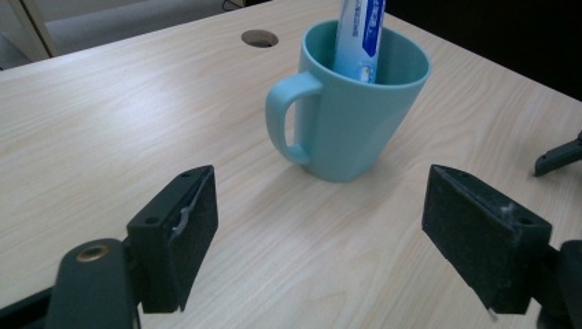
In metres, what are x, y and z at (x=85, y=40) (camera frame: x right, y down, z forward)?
(-1.037, -0.629, 1.497)

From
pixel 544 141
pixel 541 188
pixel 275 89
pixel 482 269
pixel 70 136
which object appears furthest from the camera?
pixel 544 141

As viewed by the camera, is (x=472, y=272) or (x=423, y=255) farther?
(x=423, y=255)

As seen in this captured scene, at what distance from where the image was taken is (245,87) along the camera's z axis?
318mm

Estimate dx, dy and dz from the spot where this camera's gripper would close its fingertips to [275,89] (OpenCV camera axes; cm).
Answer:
(-1.9, -5.1, 6.3)

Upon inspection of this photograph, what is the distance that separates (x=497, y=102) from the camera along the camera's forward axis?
0.37 m

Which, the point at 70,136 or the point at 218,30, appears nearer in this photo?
the point at 70,136

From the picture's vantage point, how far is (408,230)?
0.738 ft

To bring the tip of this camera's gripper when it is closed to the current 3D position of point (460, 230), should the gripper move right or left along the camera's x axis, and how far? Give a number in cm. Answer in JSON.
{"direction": "right", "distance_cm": 3.6}

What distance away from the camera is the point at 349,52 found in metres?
0.19

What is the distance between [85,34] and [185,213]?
6.257 ft

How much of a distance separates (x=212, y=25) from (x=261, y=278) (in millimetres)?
348

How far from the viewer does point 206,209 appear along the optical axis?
0.09 metres

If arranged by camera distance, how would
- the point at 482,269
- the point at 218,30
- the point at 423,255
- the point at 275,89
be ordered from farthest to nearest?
the point at 218,30 → the point at 423,255 → the point at 275,89 → the point at 482,269

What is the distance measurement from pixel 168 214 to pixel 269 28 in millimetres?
405

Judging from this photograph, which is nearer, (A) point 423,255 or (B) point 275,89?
(B) point 275,89

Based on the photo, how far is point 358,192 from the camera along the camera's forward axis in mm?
243

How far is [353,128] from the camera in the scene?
0.634ft

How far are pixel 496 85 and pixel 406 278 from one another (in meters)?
0.33

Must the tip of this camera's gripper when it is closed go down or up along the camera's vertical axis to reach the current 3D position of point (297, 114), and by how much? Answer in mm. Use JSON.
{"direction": "up", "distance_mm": 43}

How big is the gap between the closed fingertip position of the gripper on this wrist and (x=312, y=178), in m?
0.13

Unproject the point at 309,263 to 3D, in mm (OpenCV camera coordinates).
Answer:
(13, 67, 198)

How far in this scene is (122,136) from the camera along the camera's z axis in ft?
0.82

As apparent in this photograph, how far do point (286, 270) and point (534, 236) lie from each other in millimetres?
151

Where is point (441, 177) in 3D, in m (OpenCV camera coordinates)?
(0.045, 0.004, 0.087)

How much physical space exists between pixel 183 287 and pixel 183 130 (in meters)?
0.21

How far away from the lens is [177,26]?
15.11 inches
